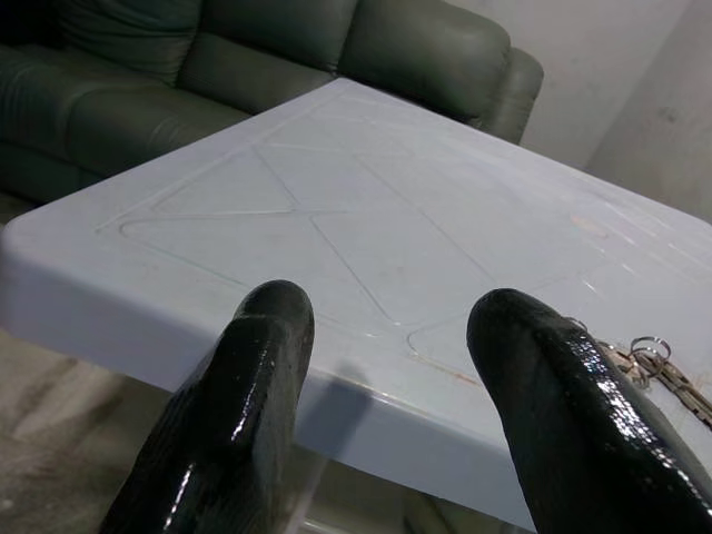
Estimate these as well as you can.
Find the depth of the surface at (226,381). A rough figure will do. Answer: around 65 mm
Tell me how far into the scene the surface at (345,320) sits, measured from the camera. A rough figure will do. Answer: around 210 mm
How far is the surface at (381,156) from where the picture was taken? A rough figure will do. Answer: around 476 mm
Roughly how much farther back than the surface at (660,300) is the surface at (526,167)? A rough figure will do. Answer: around 335 mm
